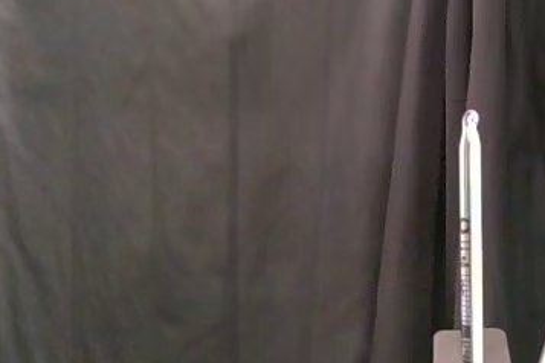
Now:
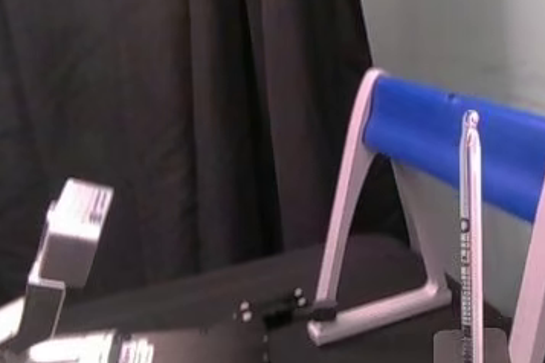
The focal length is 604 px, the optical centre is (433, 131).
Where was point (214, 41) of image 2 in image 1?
[410, 206]
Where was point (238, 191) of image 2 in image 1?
[411, 362]
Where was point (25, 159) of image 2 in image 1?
[225, 292]
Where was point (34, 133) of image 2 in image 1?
[237, 269]
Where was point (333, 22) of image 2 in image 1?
[530, 198]
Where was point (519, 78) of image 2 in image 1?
out of view
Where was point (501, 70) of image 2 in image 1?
out of view
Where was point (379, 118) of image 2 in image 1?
out of view
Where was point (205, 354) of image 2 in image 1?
out of view
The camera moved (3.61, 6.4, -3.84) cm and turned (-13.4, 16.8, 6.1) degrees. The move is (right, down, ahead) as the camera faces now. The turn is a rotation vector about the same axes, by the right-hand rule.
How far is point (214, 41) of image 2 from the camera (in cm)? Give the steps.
Same point in image 1: (410, 206)
Lens distortion: small
With the camera's turn undone = (410, 206) rotated by (13.4, -16.8, -6.1) degrees = (226, 76)
Parallax in y = 76 - 41 = 35 px
Pixels from centre = 76 - 131 = -55 px
Depth = (focal length · move down - pixels from centre · move ahead) / parallax = (604 · 6.4 - (-55) · (-3.84)) / 35 = (3865.6 - 211.2) / 35 = 3654.4 / 35 = 104.4 cm
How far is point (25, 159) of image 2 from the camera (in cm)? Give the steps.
Same point in image 1: (225, 292)
Lens distortion: too large to triangulate
Estimated depth ≈ 113.2 cm
